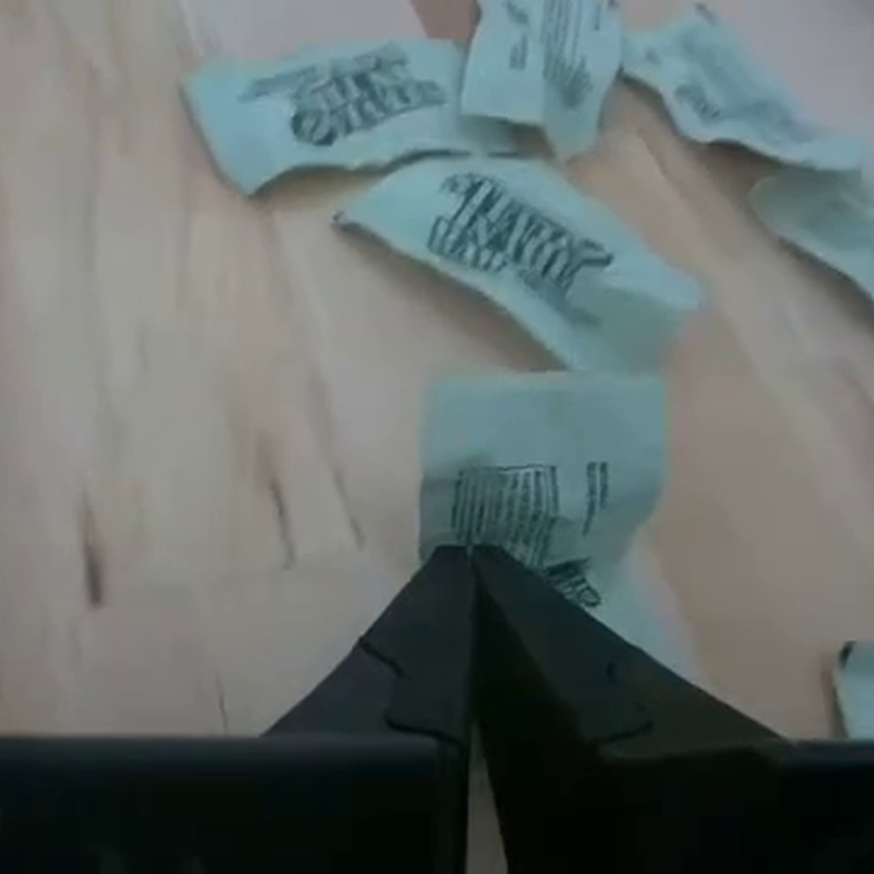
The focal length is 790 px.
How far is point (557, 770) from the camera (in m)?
0.067
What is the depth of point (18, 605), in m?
0.103
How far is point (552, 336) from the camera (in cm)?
13.2
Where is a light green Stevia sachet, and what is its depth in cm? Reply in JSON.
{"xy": [345, 108], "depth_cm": 15.2}
